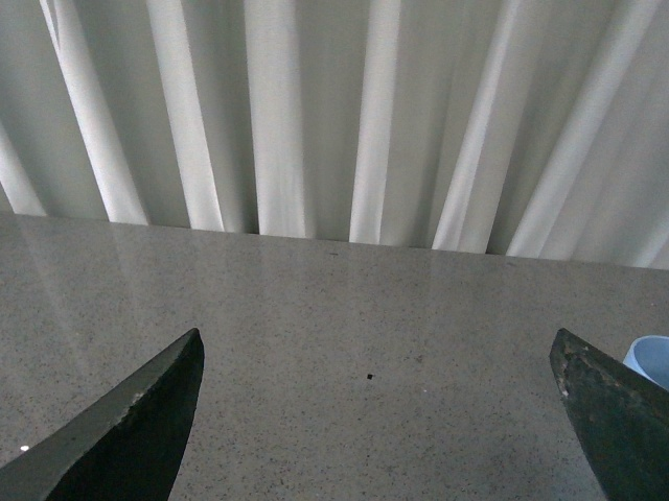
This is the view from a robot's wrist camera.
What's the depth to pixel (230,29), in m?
Around 0.553 meters.
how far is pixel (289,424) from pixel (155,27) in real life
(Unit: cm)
~51.1 centimeters
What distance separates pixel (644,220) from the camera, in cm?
It's 61.4 centimeters away.
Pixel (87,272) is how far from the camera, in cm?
60.5 centimeters from the camera.
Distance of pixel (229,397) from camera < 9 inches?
No
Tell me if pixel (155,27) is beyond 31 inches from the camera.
No
